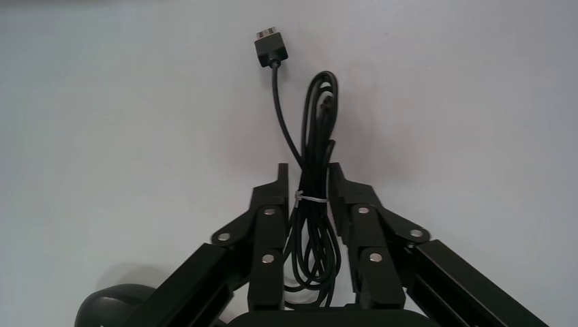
Query: Would the mouse near column 112, row 306 be more than 400 mm from the camera in this shot? Reply YES or NO.
Result: NO
Query: Tell me how far into the scene point column 548, row 24 sits, measured from the camera.
Result: 186 mm
Query: Verify: point column 523, row 180 has smaller depth from the camera than point column 166, row 251. Reply YES or NO.
Result: YES
Query: Could you estimate how far point column 65, row 120 is from the camera?
Result: 235 mm
